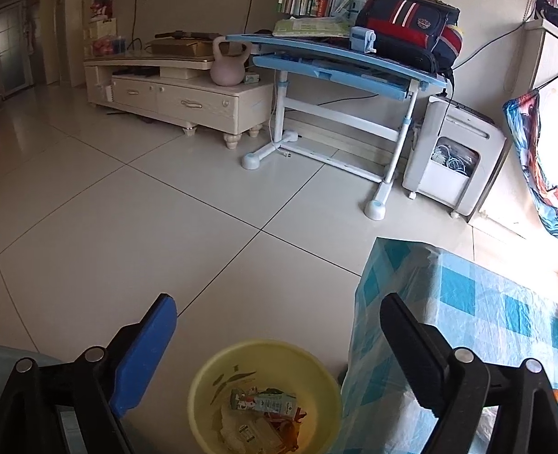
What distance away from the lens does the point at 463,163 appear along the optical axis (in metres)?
0.97

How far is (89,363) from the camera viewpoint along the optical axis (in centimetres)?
6.5

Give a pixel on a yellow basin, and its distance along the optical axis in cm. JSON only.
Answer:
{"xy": [265, 397], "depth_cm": 46.5}

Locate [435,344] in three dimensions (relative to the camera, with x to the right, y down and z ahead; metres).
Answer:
(0.052, 0.040, 0.078)

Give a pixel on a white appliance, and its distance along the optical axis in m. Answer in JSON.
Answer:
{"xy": [450, 162], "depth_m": 1.000}

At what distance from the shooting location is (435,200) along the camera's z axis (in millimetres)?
1214

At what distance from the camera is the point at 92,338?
0.59 metres

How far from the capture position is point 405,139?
44.40 inches

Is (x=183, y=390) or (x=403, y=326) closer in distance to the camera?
(x=403, y=326)

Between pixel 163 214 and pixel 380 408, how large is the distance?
94.3cm

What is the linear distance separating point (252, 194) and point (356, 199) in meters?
0.43

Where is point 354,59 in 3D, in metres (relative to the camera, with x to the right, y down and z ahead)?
(0.228, -0.502, 0.715)

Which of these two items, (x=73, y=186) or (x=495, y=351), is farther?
(x=73, y=186)

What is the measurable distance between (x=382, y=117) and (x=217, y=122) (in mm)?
798

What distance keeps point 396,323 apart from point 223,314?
2.200 feet

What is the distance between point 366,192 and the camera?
119.6cm

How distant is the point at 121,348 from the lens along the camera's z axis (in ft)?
0.24

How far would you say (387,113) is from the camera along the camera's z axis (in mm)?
1192

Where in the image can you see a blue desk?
(341, 62)

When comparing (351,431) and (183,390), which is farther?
(183,390)

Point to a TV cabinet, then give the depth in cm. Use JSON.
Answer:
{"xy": [187, 93], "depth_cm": 125.3}
